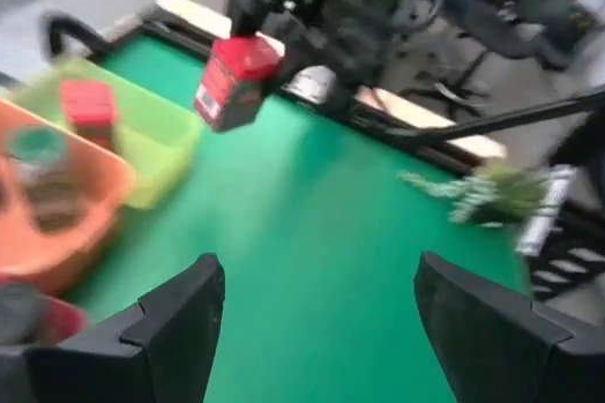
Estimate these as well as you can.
### If a hook dragged the spice jar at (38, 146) horizontally until it lined up with the picture's centre, would it move left or right? Format: JSON
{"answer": "right"}

### Suppose a fan blew on the spice jar from the side that faces the centre of the picture. Which way would it get pushed, right or left? Format: JSON
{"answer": "left"}

